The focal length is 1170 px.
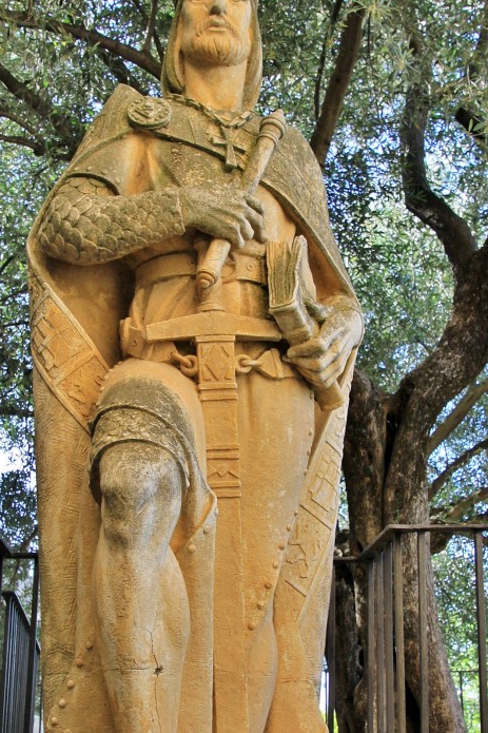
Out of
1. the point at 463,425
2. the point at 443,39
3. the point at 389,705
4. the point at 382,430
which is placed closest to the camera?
the point at 389,705

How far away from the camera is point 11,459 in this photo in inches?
424

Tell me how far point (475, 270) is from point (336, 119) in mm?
1713

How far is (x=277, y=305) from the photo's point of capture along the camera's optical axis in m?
4.10

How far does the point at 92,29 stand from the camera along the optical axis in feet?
28.9

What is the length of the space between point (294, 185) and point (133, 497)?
1.60m

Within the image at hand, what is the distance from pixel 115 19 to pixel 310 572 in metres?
6.36

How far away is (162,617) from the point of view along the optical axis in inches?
138

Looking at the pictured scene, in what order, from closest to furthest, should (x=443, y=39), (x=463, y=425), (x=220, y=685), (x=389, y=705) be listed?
(x=220, y=685)
(x=389, y=705)
(x=443, y=39)
(x=463, y=425)

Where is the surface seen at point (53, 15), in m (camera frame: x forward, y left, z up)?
(7.70, 1.23, 2.26)

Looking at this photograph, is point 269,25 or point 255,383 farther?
point 269,25

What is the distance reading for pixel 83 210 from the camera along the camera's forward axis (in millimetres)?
4105

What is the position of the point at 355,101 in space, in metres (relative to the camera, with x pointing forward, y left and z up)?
(10.04, -0.94, 2.23)

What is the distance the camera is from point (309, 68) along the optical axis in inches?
367

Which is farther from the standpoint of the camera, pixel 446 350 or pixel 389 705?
pixel 446 350

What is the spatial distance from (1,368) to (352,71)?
13.6 feet

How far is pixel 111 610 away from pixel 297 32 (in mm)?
6235

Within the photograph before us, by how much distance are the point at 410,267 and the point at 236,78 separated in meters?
7.13

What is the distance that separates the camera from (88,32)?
27.8 feet

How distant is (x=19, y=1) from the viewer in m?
7.05

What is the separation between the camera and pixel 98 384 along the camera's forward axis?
414cm

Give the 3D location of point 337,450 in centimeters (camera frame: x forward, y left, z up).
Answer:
(445, -36, -32)

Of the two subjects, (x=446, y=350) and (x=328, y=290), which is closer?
(x=328, y=290)
